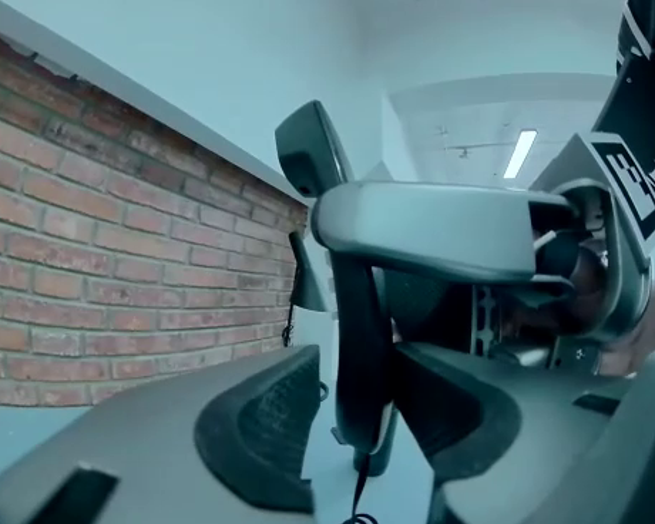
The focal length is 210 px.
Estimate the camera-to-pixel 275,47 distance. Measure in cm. 51.6 cm
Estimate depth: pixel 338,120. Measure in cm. 89.8 cm
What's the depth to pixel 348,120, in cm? 90.3 cm
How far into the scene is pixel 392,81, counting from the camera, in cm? 95.2 cm
